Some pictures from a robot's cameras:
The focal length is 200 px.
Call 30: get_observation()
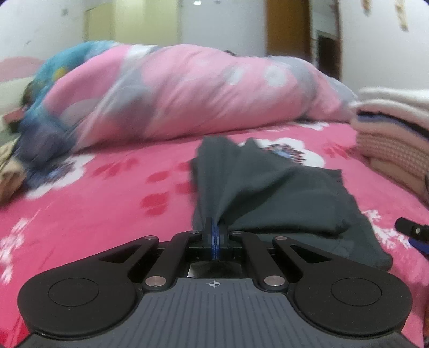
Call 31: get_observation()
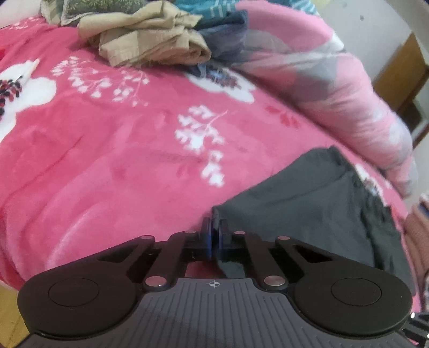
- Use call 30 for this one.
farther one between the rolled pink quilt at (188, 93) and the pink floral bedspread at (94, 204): The rolled pink quilt.
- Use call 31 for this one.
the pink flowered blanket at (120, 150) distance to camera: 18.3 cm.
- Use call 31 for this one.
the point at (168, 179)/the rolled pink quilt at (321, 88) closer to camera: The point at (168, 179).
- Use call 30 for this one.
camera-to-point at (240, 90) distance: 57.1 cm.
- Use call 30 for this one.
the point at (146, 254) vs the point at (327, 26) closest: The point at (146, 254).
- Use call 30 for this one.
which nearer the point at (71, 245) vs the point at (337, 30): The point at (71, 245).
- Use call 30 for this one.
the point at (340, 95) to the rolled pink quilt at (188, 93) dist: 73.8 cm.
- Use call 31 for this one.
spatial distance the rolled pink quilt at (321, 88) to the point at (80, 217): 64.0 cm.
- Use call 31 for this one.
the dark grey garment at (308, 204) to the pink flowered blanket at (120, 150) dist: 23.5 cm.
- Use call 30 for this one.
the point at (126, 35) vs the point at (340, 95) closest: The point at (340, 95).
